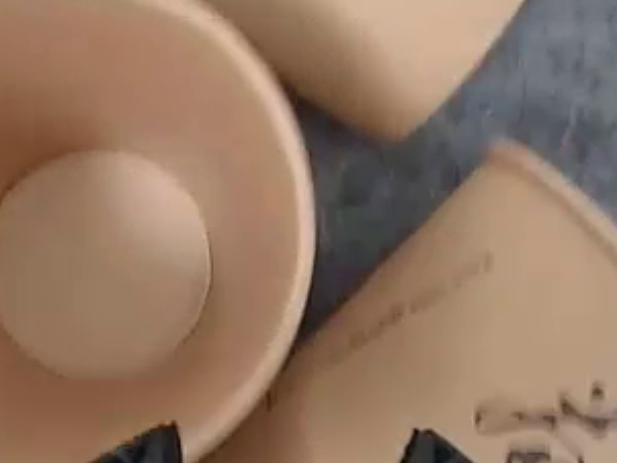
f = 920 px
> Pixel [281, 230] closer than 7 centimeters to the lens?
No.
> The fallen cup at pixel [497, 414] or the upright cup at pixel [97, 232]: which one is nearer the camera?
fallen cup
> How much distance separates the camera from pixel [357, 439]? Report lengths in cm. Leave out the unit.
16.6
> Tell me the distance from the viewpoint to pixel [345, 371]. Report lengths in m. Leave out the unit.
0.172
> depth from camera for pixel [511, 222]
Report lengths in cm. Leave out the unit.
16.8
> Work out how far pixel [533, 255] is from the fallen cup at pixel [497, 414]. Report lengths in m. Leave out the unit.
0.029
